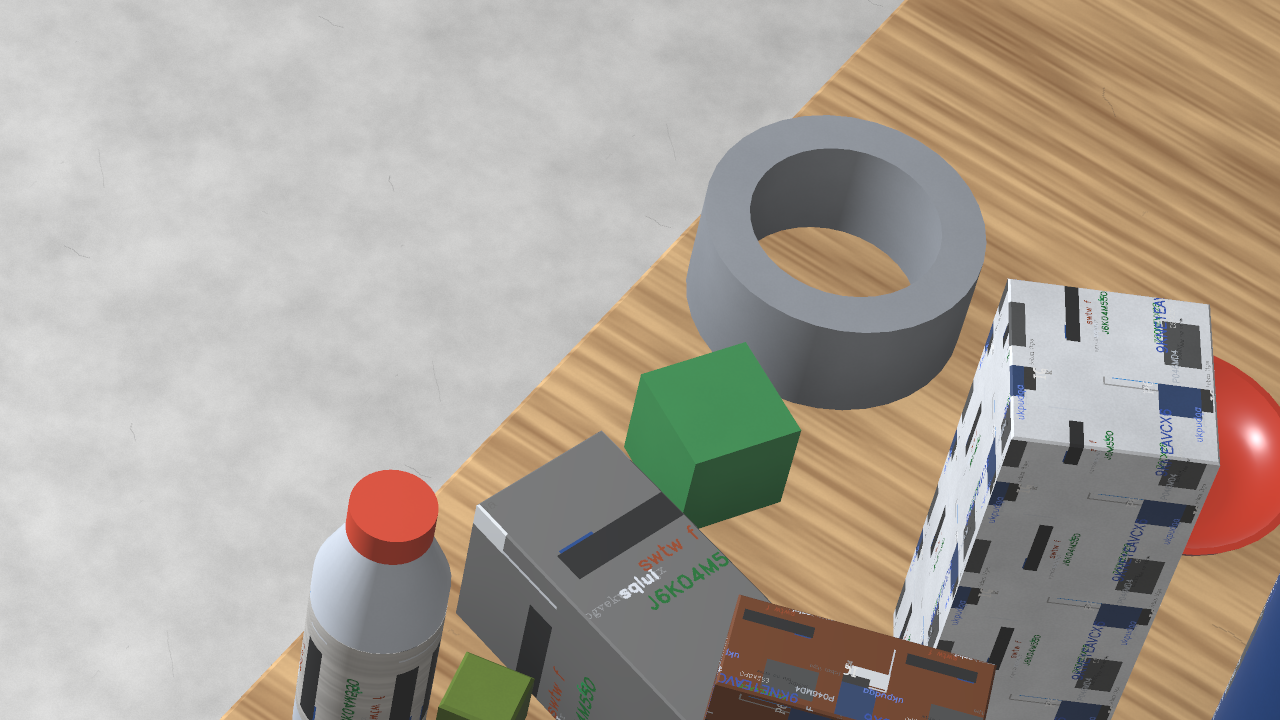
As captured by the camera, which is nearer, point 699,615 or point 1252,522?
point 699,615

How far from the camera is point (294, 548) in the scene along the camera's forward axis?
8.071 ft

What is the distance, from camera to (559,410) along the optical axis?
151.8 centimetres

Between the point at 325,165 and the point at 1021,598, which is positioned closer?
the point at 1021,598

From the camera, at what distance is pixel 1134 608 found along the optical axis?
4.441ft

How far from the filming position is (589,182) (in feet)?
8.81

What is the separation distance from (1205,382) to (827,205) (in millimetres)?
306

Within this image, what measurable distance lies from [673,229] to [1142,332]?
136.1 cm

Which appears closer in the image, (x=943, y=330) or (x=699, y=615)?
(x=699, y=615)

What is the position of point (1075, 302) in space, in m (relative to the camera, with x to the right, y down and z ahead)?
(0.146, -0.019, 1.324)

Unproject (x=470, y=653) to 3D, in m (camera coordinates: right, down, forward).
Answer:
(-0.060, 0.105, 1.410)

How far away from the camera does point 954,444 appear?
1.39 m

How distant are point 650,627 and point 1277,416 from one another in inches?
11.99

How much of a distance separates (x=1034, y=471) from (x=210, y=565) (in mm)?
1215

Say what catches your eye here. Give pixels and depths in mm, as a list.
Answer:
- block (713,435): 1464 mm

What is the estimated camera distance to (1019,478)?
1.30m

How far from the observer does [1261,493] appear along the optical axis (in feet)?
5.03

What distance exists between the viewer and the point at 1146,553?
4.360ft
